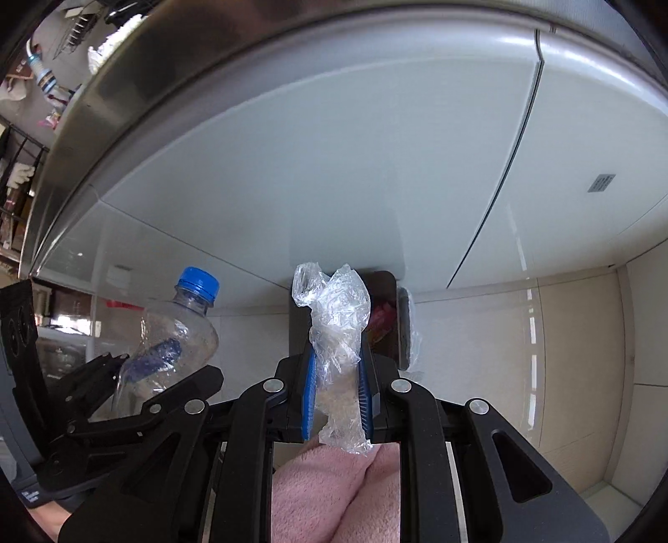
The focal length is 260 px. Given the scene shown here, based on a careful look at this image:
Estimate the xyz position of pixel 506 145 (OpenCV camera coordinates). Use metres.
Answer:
(0.128, -0.095, 0.141)

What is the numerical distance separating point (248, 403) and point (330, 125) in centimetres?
14.9

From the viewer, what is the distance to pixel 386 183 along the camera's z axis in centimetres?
20.2

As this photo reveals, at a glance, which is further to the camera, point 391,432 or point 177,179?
point 177,179

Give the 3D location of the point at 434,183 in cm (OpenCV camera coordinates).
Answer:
(8.6, -7.8, 19.8)

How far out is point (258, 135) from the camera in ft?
0.464

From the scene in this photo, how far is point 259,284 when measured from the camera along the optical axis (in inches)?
20.82

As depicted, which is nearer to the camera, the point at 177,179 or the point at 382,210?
the point at 177,179

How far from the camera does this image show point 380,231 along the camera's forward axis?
11.72 inches

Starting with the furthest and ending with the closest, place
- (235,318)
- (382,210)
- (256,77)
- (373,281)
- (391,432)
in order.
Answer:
(235,318)
(373,281)
(382,210)
(256,77)
(391,432)

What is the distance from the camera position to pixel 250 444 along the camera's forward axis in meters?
0.050

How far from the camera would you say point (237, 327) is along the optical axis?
0.917m

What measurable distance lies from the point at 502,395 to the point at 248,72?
0.880 metres

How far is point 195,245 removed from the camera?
0.308 m

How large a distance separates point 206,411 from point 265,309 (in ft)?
2.824

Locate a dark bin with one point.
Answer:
(386,318)

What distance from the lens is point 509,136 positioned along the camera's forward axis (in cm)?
13.1

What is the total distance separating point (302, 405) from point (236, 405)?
2.0cm
